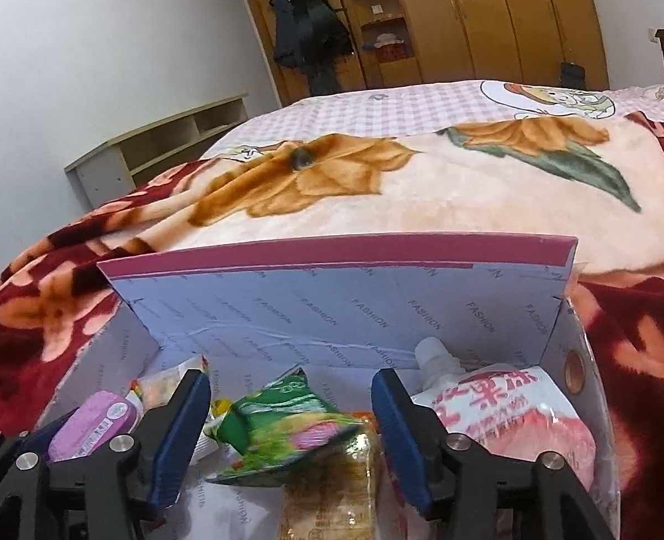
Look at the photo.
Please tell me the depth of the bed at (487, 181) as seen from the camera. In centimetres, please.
About 37.5 centimetres from the camera.
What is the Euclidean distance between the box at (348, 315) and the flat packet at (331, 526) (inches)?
About 3.9 inches apart.
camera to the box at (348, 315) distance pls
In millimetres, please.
Close to 170 millimetres.
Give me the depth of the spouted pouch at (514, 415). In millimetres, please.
About 98 millimetres.
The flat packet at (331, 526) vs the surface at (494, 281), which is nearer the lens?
I'd say the flat packet at (331, 526).
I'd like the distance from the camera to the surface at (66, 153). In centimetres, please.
The camera is 117.5 centimetres from the surface at (66, 153).
